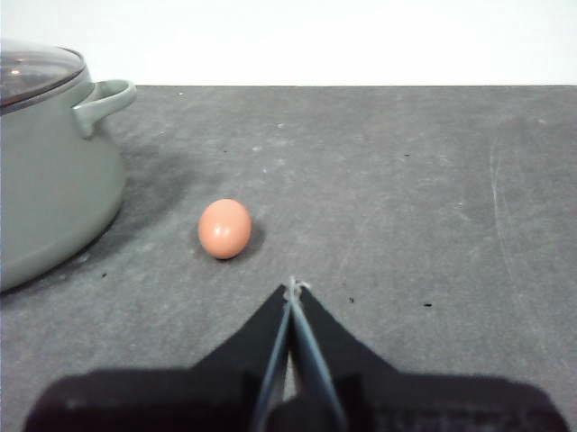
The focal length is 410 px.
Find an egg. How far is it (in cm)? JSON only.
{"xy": [224, 228], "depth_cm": 31.6}
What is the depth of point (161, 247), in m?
0.35
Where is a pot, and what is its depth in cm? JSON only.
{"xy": [49, 170], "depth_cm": 28.7}
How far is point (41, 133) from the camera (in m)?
0.28
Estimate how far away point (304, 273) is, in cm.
31.5
